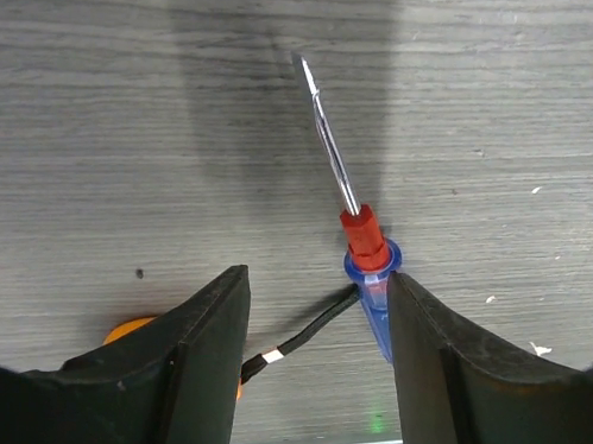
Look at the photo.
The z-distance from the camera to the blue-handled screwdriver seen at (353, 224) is 15.6 cm.
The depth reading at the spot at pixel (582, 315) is 22.1 cm.
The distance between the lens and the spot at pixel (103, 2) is 10.9 cm.
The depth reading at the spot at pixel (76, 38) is 11.5 cm.
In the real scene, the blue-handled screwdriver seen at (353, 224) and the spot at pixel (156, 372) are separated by 9.8 cm, point to point.
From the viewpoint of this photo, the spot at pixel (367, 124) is 13.6 cm away.
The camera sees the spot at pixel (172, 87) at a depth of 12.5 cm.
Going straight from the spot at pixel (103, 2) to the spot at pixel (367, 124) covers 7.4 cm.
